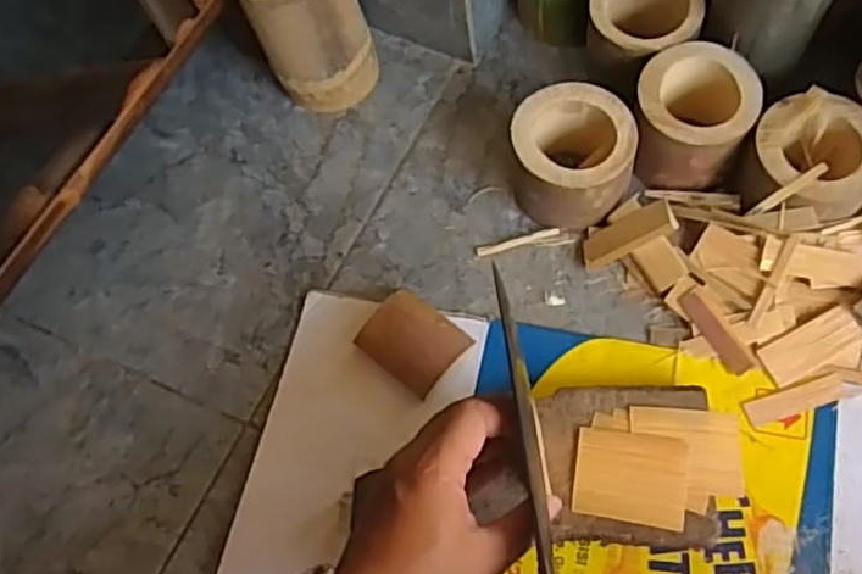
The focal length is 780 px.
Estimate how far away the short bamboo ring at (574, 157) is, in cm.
60.2
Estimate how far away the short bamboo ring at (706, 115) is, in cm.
60.1
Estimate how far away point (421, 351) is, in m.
0.563
